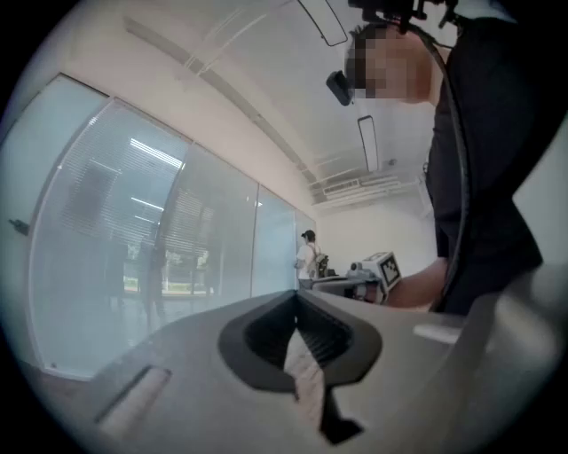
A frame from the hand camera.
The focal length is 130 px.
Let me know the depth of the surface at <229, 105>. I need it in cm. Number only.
154.7
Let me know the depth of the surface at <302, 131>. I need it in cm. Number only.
214.0
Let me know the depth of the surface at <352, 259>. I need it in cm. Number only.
293.7
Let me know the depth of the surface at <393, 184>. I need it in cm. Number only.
243.2
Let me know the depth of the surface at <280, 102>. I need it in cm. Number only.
162.8
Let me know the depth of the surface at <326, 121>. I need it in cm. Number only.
191.1
